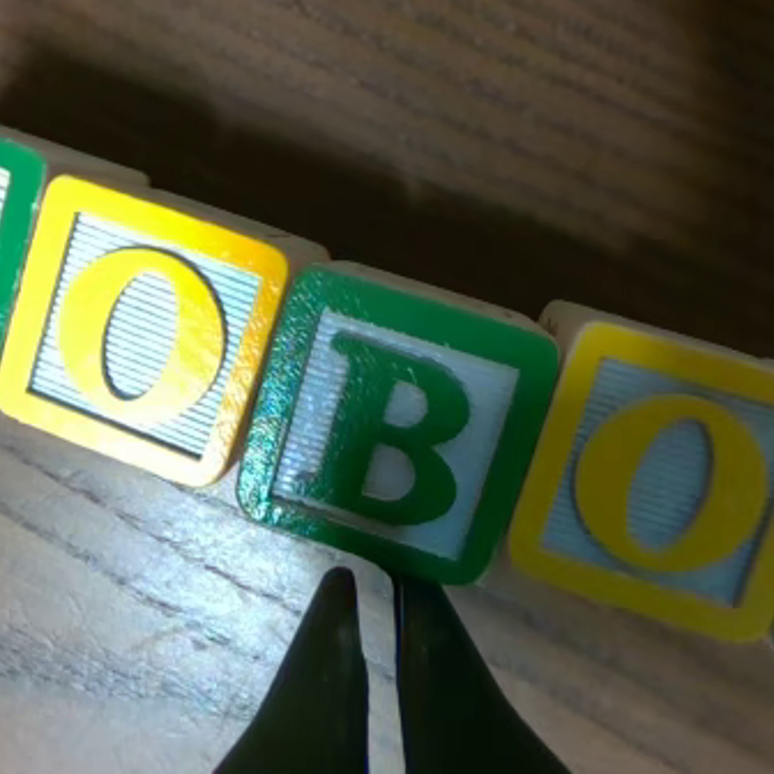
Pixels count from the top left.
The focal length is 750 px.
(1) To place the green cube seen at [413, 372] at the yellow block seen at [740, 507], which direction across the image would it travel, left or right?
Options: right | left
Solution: right
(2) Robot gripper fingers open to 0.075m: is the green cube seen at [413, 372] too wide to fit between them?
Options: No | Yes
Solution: No
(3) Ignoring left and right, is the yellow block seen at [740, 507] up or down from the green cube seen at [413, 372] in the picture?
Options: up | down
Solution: down
